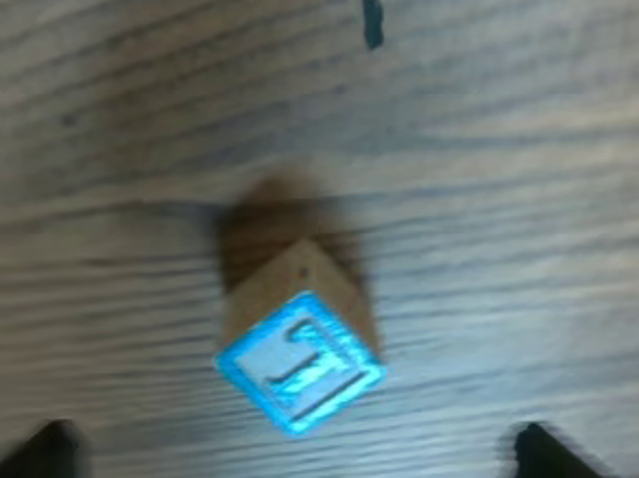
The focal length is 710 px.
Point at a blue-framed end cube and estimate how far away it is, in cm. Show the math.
Position in the image: (304, 367)
Opposite edges: (252, 400), (353, 327)
Apparent span = √((353 - 252)² + (400 - 327)²) = 125 px
Real span ≈ 3.0 cm
Distance from the camera = focal length · real span / apparent span = 710 · 3.0 / 125 = 17.0 cm
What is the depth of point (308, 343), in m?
0.162
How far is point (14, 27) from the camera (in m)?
0.168
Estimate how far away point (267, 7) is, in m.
0.165
